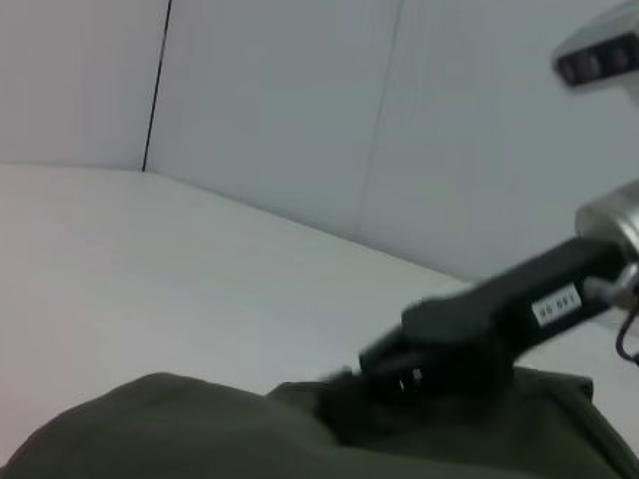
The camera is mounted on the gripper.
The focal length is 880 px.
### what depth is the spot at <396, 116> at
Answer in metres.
Its depth is about 1.062 m.

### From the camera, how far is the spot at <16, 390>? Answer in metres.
Roughly 0.468 m from the viewpoint.

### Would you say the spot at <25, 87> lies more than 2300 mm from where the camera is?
Nope

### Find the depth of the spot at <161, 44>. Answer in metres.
That's 1.279 m.

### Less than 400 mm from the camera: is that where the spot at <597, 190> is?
Nope

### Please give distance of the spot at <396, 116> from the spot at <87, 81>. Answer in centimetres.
43.4 cm

